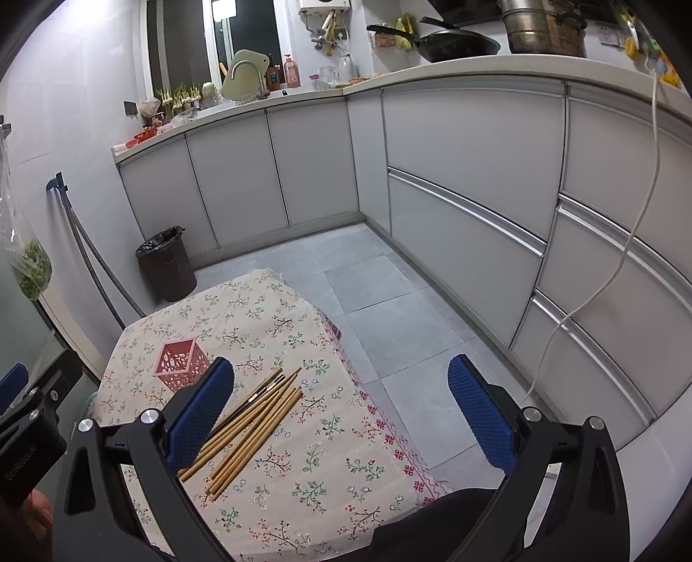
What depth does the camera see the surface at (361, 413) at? about 0.371 meters
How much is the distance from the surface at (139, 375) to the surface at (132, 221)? about 0.996 meters
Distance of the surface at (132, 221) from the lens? about 1.030 meters
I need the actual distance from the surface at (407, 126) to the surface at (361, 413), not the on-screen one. about 0.844 meters
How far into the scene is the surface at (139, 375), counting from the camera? about 0.460 meters
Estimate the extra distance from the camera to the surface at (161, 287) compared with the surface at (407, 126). about 0.347 meters
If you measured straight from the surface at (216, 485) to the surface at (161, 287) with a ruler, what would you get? about 1.123 meters
